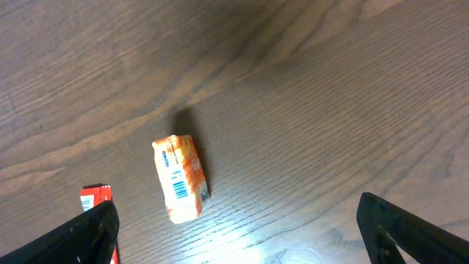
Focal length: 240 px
lateral correction for the red packet near 95,194 ... 0.155 meters to the left
TCP lateral offset to the small orange tissue pack near 181,176 ... 0.045 meters to the left
